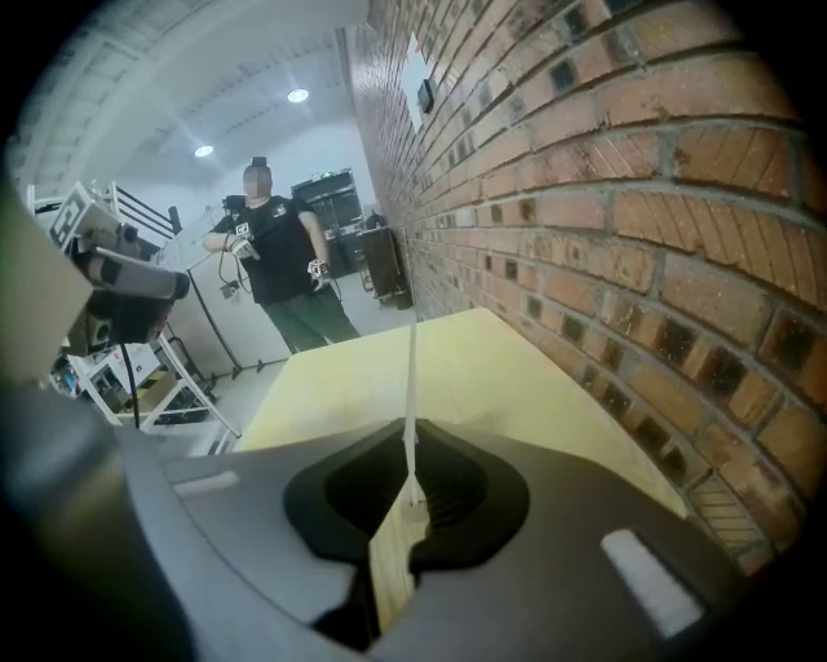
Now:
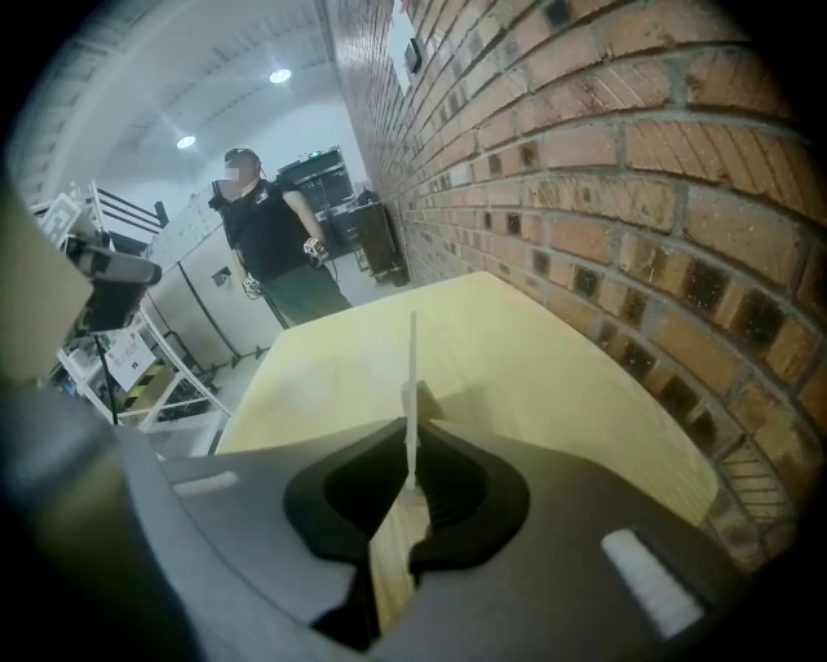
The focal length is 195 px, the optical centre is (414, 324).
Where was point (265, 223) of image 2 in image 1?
[277, 239]
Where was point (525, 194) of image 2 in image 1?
[522, 245]
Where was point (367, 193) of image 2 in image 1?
[375, 216]
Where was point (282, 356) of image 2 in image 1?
[290, 379]
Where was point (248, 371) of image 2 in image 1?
[249, 385]
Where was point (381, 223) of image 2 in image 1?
[388, 247]
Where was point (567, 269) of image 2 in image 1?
[557, 316]
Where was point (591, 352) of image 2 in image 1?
[575, 390]
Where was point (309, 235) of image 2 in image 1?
[316, 256]
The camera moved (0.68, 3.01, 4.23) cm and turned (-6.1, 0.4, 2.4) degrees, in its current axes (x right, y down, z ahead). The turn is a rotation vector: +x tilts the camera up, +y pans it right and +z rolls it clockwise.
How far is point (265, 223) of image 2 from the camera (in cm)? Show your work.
Match in image 1: (277, 239)
Lens distortion: too large to triangulate
Depth by eye ~ 89.6 cm
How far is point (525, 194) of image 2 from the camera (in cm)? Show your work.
Match in image 1: (522, 245)
Lens distortion: too large to triangulate
Depth by eye ~ 27.5 cm
